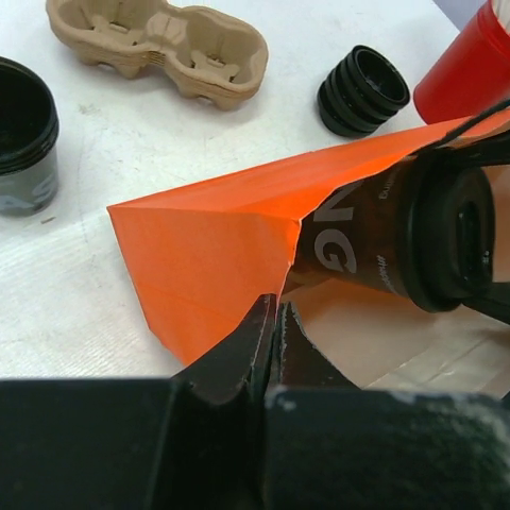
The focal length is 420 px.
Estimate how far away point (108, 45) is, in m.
0.39
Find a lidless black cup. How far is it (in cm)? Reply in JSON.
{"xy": [6, 124], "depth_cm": 33.9}
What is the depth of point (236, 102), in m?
0.45
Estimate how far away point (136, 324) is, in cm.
36.5
